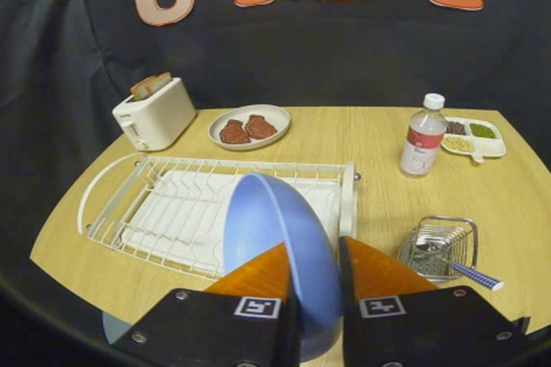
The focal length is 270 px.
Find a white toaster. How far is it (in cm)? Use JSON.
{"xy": [153, 119], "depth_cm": 52.9}
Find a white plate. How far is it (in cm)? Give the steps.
Position in the image: (269, 111)
Opposite edges: (210, 137), (290, 117)
Size in the image = sqrt((290 - 210)^2 + (137 - 117)^2) = 82 px
Actual size: about 20.0 cm
Distance from the camera = focal length * actual size / size in the image = 270 * 20.0 / 82 = 65.9 cm
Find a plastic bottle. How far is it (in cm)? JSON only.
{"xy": [427, 127], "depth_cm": 39.2}
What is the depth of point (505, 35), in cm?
49.2
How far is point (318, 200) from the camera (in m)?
0.43
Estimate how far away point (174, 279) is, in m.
0.32
